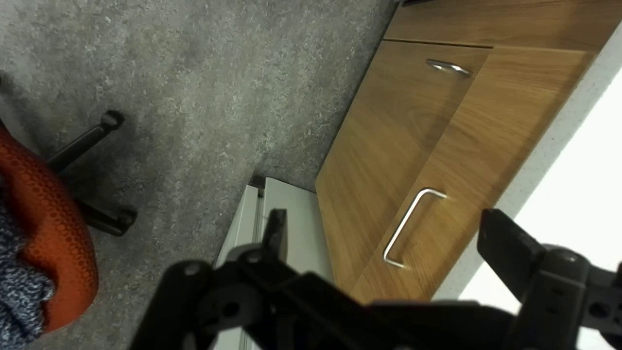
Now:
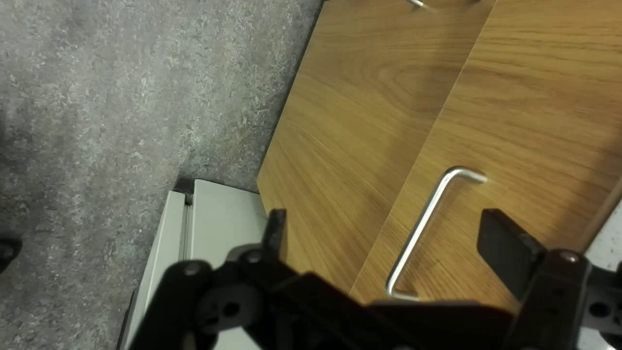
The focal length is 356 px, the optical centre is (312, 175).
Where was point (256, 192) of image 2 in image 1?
[313, 192]
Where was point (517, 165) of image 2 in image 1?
[460, 189]
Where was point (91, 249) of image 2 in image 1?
[184, 225]
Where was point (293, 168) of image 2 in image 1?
[343, 175]
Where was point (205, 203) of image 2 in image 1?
[273, 197]
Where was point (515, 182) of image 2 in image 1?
[457, 199]
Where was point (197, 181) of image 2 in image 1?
[267, 178]
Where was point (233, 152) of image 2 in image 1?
[298, 157]
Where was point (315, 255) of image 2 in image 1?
[351, 240]
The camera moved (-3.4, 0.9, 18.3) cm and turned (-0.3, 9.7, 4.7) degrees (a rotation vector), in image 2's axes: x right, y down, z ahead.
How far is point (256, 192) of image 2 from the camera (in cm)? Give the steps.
Same point in image 1: (313, 192)
Lens distortion: small
With the camera's turn undone = (313, 192) rotated by (0.3, -9.7, -4.7) degrees = (254, 193)
Disparity in x = 254 - 256 = -2 px, too small to triangulate
Depth ≈ 103.3 cm
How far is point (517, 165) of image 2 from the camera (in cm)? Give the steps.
Same point in image 1: (460, 189)
Lens distortion: small
With the camera's turn undone = (460, 189) rotated by (0.3, -9.7, -4.7) degrees = (394, 177)
Disparity in x = 394 - 517 = -123 px
Pixels from centre = 394 - 312 = 82 px
Depth = (focal length * move right - pixels from centre * move ahead) / disparity = (356 * (-3.4) - 82 * 18.3) / (-123) = (-1210.4 - 1500.6) / (-123) = -2711 / (-123) = 22.0 cm
